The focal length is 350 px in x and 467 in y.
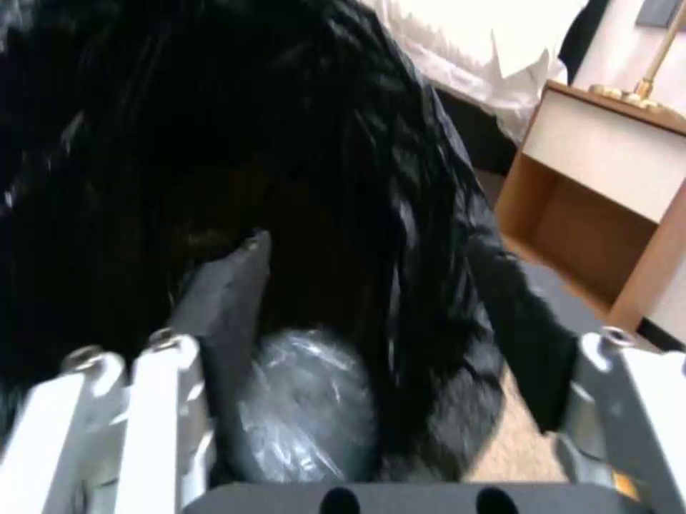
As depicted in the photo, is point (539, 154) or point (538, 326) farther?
point (539, 154)

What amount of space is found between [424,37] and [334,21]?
60.2cm

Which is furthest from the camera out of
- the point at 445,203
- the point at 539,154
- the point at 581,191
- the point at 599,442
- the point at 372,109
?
the point at 581,191

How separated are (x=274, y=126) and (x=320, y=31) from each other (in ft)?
0.21

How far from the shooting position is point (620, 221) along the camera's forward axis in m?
1.11

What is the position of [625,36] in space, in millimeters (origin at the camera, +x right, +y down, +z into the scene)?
(963, -566, 1186)

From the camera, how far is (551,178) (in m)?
1.22

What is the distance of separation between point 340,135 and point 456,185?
0.314 feet

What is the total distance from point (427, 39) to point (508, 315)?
2.497 feet

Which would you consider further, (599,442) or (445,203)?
(445,203)

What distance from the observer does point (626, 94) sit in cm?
90.5

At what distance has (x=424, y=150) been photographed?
234 millimetres

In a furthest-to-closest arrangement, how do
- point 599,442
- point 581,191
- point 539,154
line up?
1. point 581,191
2. point 539,154
3. point 599,442

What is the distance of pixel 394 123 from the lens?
0.24 meters

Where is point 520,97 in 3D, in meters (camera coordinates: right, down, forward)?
(0.479, -0.325, 0.940)

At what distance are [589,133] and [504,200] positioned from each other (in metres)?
0.26

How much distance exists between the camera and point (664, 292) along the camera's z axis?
1.08 metres

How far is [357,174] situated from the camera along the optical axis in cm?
26.8

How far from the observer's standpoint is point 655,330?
1.09m

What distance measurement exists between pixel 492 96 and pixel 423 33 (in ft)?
0.98

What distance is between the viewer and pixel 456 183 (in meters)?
0.22

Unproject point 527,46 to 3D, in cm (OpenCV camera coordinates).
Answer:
(45.4, -39.0, 85.5)

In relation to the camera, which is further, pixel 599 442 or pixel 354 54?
pixel 354 54
